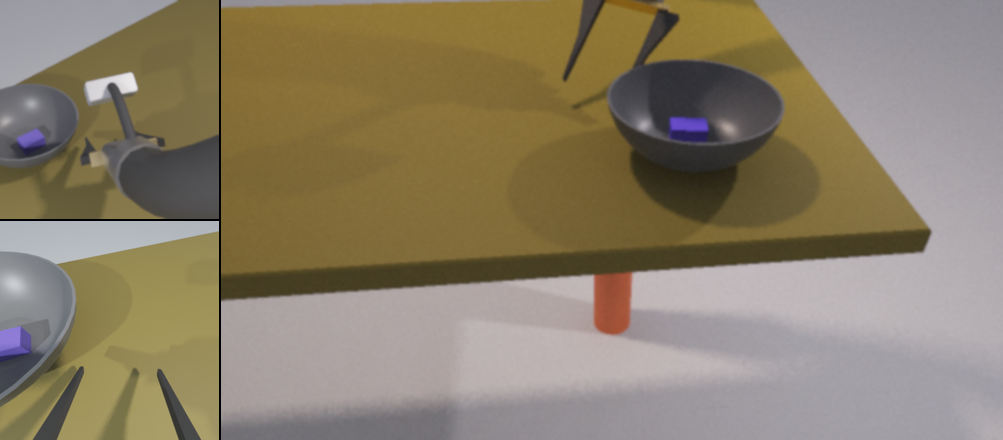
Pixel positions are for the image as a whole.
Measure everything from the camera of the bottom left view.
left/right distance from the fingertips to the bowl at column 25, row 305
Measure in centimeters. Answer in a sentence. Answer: To be in line with the bowl at column 25, row 305, the fingertips should slide 13.7 centimeters left.
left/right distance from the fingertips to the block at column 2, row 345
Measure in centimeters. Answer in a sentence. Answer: To be in line with the block at column 2, row 345, the fingertips should slide 11.9 centimeters left.
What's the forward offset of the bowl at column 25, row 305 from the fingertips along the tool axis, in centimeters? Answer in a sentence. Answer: The forward offset of the bowl at column 25, row 305 from the gripper's fingertips along the gripper's axis is 7.6 centimeters.
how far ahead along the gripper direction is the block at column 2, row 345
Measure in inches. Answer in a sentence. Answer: The forward offset of the block at column 2, row 345 from the gripper's fingertips along the gripper's axis is 0.5 inches.
